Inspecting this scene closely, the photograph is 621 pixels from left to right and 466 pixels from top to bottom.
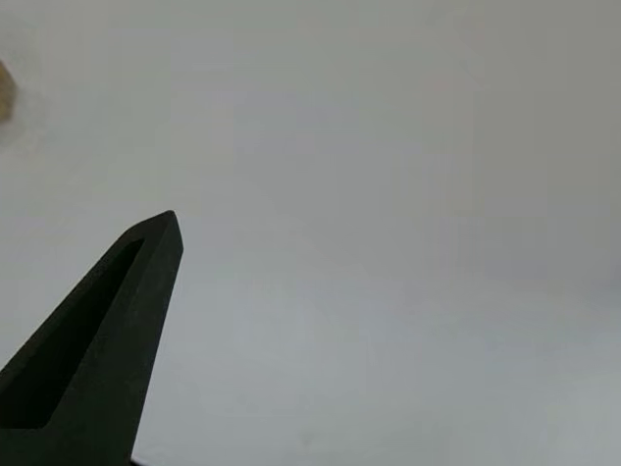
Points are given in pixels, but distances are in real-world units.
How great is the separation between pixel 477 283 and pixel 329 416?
13.4cm

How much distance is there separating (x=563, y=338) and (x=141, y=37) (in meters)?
0.37

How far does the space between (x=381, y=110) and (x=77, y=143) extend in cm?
21.1

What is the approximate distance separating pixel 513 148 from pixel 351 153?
0.12 metres

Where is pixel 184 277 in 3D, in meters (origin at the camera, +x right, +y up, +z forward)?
(-0.078, -0.028, 0.407)

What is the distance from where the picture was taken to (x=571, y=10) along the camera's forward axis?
52.2 cm

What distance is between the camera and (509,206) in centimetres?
44.4

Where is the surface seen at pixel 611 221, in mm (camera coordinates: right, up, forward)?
(220, 9, 445)

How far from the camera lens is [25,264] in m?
0.40

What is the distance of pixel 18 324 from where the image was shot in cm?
38.8

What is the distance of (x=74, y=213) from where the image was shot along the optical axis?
420 mm

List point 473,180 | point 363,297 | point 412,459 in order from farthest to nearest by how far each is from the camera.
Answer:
point 473,180 > point 363,297 > point 412,459

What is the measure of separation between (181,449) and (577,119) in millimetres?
371

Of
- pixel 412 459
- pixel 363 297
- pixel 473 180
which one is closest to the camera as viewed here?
pixel 412 459

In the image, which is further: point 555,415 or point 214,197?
point 214,197

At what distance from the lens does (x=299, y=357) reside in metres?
0.39

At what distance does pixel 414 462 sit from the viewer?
370mm

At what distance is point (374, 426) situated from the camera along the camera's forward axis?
377 millimetres

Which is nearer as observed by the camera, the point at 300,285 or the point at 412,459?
the point at 412,459

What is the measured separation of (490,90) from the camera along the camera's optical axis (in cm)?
48.3

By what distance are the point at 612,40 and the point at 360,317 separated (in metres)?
0.33

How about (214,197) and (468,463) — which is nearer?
(468,463)

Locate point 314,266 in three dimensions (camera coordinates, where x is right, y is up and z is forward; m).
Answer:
(0.004, -0.022, 0.416)
